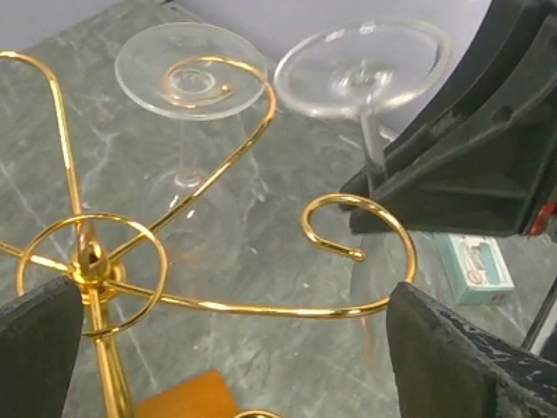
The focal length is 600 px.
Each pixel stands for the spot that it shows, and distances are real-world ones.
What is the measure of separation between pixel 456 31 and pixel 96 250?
60.5cm

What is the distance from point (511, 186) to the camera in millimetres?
272

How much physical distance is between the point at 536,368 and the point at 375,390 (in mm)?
496

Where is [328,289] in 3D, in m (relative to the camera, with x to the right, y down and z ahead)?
(0.051, 0.084, 0.627)

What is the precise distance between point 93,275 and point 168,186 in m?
0.462

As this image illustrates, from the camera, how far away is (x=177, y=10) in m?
0.919

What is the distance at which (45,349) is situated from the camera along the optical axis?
12.0cm

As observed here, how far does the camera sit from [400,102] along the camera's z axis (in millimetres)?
227

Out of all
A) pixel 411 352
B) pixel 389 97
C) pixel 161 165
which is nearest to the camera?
pixel 411 352

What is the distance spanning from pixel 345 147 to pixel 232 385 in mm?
349

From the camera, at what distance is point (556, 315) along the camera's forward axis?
2.134 feet

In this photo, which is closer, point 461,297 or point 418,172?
point 418,172

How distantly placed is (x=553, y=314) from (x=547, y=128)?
1.518ft

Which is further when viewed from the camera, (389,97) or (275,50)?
(275,50)

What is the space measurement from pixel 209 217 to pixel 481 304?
308 millimetres

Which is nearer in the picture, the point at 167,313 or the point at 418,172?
the point at 418,172

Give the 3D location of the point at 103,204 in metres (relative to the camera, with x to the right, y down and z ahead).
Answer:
(-0.191, -0.004, 0.647)

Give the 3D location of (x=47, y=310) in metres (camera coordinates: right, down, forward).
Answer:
(-0.048, 0.021, 0.123)

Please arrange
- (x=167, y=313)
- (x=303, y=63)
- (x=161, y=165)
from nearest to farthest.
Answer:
(x=303, y=63) → (x=167, y=313) → (x=161, y=165)

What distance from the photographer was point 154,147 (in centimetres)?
71.3

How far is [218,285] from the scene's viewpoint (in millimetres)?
608

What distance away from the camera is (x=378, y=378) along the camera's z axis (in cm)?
57.2

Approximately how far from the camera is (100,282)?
0.224 metres
